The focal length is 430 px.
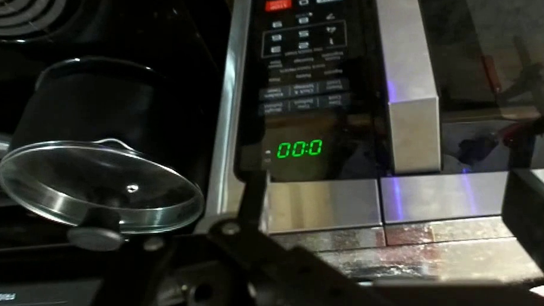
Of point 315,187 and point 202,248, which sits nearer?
point 202,248

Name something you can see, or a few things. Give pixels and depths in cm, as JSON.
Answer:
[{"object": "handle", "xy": [405, 47], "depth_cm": 22.3}]

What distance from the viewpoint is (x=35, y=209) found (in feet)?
1.654

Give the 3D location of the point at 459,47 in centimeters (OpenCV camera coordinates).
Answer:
(11.8, -6.6, 26.3)

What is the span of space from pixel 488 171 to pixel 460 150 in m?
0.018

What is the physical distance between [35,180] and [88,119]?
11.0cm

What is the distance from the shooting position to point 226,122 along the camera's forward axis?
273mm

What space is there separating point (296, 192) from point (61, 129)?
0.279m

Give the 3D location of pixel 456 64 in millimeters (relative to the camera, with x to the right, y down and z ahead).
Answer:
(113, -54, 257)

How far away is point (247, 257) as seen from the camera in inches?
4.10

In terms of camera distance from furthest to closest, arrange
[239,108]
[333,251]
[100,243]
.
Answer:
[100,243] → [239,108] → [333,251]

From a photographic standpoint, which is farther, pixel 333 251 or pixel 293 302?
pixel 333 251

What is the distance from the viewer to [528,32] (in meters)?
0.257

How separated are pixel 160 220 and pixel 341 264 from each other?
350 millimetres

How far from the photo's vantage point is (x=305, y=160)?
9.80 inches

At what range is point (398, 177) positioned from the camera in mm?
228

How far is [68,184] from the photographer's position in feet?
1.551

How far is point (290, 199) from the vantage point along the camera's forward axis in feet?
0.781
